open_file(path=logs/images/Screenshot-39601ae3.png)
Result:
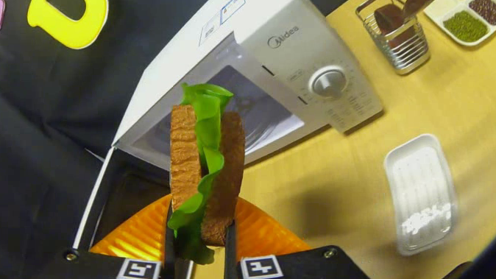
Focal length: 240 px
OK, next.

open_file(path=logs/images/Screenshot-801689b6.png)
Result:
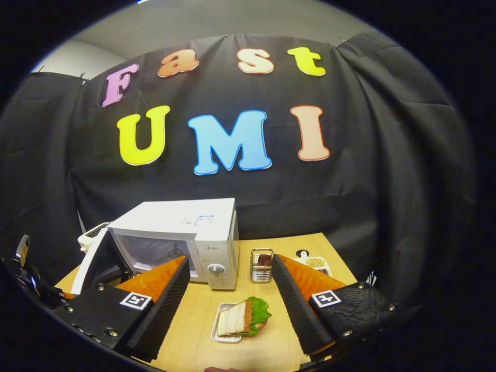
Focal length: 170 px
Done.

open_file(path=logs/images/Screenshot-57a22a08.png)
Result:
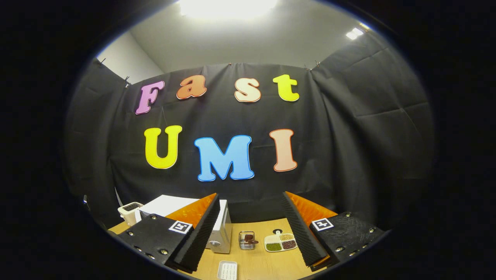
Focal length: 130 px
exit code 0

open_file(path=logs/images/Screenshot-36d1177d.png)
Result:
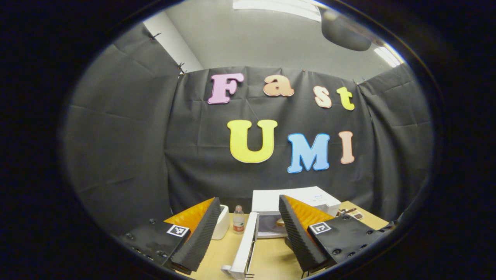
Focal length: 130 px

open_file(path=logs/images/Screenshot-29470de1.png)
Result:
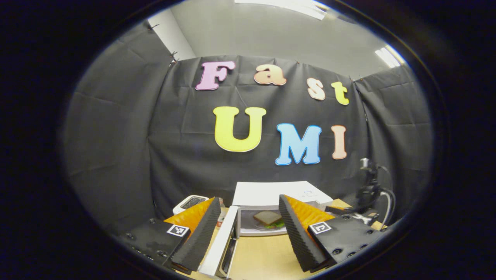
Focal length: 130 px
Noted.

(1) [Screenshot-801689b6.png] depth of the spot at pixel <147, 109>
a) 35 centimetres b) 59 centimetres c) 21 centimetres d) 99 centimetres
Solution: b)
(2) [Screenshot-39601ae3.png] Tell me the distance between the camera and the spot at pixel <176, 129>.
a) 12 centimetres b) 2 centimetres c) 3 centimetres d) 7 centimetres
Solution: a)
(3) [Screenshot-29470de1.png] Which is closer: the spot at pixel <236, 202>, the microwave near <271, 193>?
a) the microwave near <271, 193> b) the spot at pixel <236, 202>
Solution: b)
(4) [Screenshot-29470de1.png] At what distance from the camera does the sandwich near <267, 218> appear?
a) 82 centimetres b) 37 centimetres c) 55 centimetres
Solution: c)
